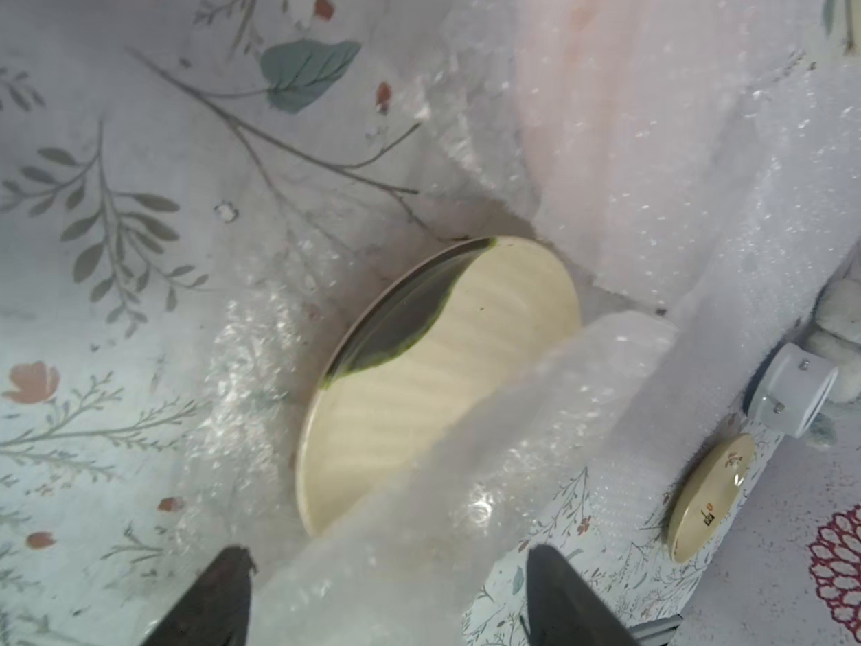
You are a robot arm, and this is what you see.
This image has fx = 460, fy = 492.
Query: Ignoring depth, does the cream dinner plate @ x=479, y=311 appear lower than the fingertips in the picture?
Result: no
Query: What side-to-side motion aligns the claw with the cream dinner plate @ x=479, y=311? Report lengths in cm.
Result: 3.3 to the right
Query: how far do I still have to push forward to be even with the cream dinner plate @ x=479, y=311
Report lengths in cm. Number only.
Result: 11.0
